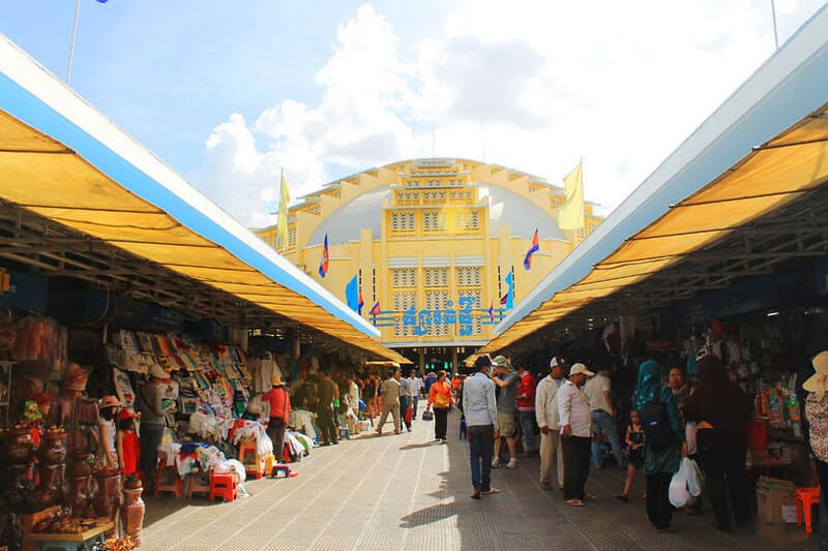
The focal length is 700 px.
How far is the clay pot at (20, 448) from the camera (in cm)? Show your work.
Edges: (19, 429), (19, 464)
Actual size ~ 26.9 cm
Apparent size = 464 - 429 = 35 px
Distance from the camera = focal length * actual size / apparent size = 700 * 26.9 / 35 = 538.0 cm
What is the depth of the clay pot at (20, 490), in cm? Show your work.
Edges: (17, 464), (18, 511)
Actual size ~ 34.4 cm
Apparent size = sqrt((18 - 17)**2 + (511 - 464)**2) = 47 px
Distance from the camera = focal length * actual size / apparent size = 700 * 34.4 / 47 = 512.3 cm
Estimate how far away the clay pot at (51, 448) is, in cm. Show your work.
Edges: (51, 429), (51, 464)
Actual size ~ 27.6 cm
Apparent size = 464 - 429 = 35 px
Distance from the camera = focal length * actual size / apparent size = 700 * 27.6 / 35 = 552.0 cm
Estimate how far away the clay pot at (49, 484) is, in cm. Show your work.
Edges: (51, 464), (51, 505)
Actual size ~ 31.7 cm
Apparent size = 505 - 464 = 41 px
Distance from the camera = focal length * actual size / apparent size = 700 * 31.7 / 41 = 541.2 cm
